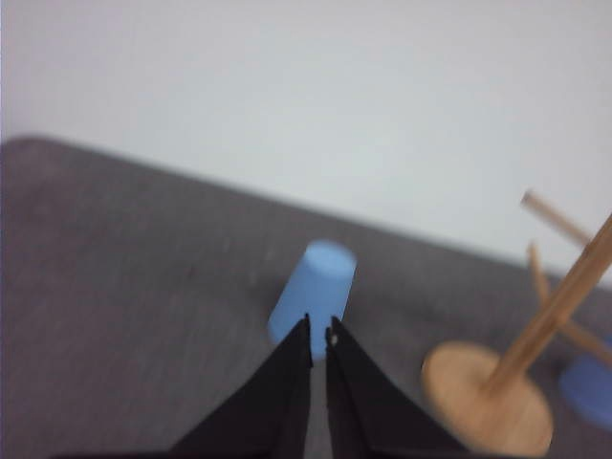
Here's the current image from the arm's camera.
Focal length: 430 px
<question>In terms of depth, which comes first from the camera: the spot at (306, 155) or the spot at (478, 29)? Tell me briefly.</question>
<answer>It's the spot at (478, 29).</answer>
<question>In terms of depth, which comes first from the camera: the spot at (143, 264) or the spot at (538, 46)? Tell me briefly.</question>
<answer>It's the spot at (143, 264).</answer>
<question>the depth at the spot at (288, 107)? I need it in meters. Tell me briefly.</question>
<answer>0.724 metres, roughly.</answer>
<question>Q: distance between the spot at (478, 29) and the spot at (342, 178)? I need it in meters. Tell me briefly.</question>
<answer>About 0.317 metres.</answer>
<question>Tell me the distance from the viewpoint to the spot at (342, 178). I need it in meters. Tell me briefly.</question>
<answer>It's about 0.791 metres away.</answer>
